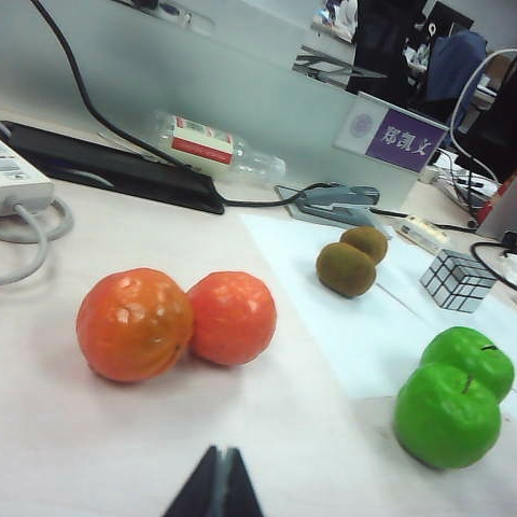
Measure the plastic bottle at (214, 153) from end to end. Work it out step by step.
Actual span ≈ 20.1 cm
Opposite edges: (150, 129), (281, 178)
Span in pixels = √((281 - 150)² + (178 - 129)²) = 140 px
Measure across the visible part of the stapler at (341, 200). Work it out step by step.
Actual span ≈ 6.1 cm
Opposite edges: (337, 225), (345, 185)
Span in pixels = √((345 - 337)² + (225 - 185)²) = 41 px
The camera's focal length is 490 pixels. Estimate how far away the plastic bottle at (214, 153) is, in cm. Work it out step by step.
Depth = focal length × actual span / span in pixels = 490 × 20.1 / 140 = 70.3 cm
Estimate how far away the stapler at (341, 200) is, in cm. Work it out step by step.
Depth = focal length × actual span / span in pixels = 490 × 6.1 / 41 = 72.9 cm
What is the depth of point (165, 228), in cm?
53.5
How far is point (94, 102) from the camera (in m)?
0.637
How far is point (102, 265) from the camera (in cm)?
44.3
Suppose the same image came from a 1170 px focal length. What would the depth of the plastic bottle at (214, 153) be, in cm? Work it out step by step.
Depth = focal length × actual span / span in pixels = 1170 × 20.1 / 140 = 168.0 cm
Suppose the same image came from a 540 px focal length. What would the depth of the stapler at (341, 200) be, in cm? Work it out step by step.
Depth = focal length × actual span / span in pixels = 540 × 6.1 / 41 = 80.3 cm
